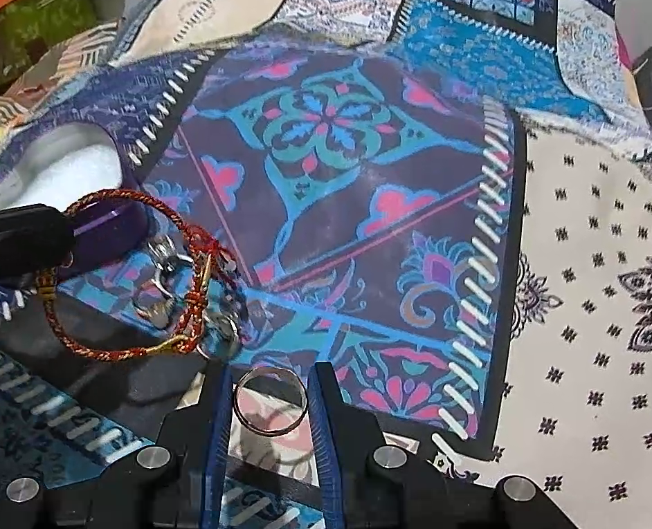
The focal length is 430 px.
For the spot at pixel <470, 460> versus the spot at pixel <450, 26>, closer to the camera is the spot at pixel <470, 460>.
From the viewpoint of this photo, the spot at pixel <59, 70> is 86 centimeters away.
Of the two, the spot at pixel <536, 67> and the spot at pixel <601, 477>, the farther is the spot at pixel <536, 67>.
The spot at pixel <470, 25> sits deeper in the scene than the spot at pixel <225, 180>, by 28 centimeters.
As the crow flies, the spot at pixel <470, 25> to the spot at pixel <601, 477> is 56 centimeters.
